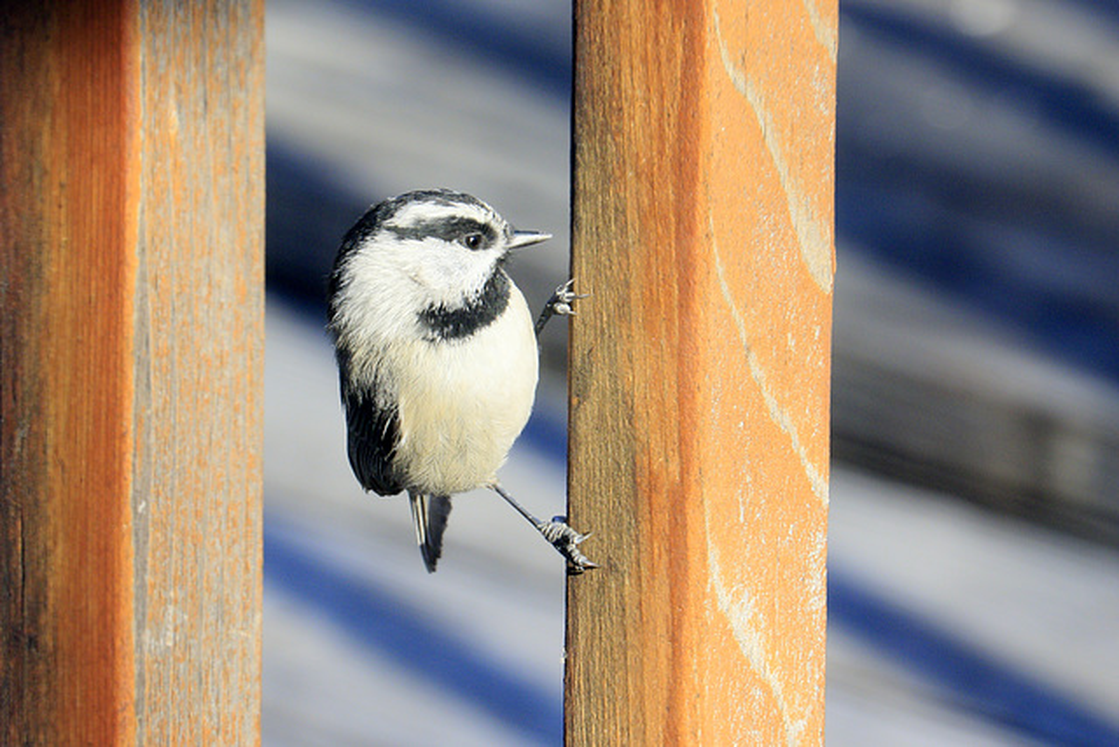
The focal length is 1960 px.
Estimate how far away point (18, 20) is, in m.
0.370
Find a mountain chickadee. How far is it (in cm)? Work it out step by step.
Location: (437, 357)
Edge pixels: (417, 193), (434, 567)
Size in pixels = √((434 - 417)² + (567 - 193)²) = 374 px
Real size ≈ 9.3 cm
Distance = focal length × real size / size in pixels = 1960 × 9.3 / 374 = 48.7 cm
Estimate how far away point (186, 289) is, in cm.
36.8
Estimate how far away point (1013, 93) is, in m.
0.538
